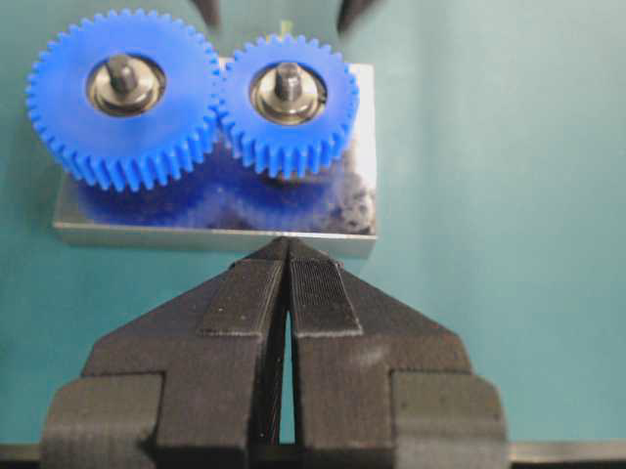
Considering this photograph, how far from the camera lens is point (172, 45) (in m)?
0.275

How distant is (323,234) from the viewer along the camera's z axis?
284mm

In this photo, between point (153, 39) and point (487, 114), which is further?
point (487, 114)

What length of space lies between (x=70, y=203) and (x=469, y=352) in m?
0.196

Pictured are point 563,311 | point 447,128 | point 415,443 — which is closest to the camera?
point 415,443

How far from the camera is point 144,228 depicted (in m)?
0.282

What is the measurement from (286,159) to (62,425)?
0.193 meters

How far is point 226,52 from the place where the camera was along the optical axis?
35.4 cm

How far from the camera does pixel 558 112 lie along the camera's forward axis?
0.344 meters

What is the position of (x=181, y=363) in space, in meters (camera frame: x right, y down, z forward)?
(-0.015, 0.017, 0.079)

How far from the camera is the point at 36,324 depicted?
0.282m

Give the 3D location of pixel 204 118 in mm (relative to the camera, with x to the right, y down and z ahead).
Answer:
(-41, -47, 261)

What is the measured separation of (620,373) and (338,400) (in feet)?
0.842

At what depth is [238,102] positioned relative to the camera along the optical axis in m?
0.263

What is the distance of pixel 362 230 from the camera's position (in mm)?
285

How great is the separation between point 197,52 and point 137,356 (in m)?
0.217

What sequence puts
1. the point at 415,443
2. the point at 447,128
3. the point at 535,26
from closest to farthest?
the point at 415,443, the point at 447,128, the point at 535,26

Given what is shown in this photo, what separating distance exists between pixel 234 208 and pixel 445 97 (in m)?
0.140

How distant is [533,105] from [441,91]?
0.052m

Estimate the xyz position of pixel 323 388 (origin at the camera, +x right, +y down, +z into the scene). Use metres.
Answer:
(0.003, 0.019, 0.075)

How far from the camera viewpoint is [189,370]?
0.078m

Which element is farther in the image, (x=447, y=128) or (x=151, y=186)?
(x=447, y=128)

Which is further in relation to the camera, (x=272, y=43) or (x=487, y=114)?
(x=487, y=114)
